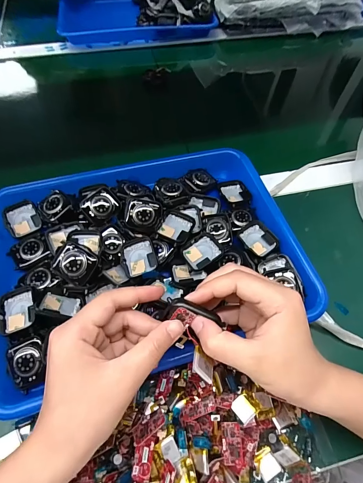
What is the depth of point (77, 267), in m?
0.28
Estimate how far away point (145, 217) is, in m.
0.32
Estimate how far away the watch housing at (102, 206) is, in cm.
33.5
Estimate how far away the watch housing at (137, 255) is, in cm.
31.2
